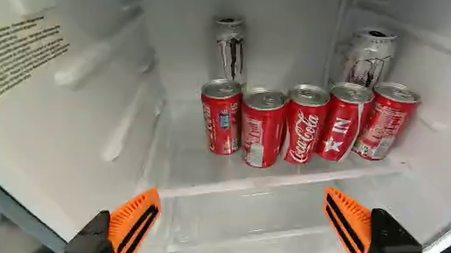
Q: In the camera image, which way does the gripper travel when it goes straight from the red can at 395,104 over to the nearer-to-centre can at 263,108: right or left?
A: Left.
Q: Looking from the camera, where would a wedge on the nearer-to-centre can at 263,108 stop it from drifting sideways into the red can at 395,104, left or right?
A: Right.
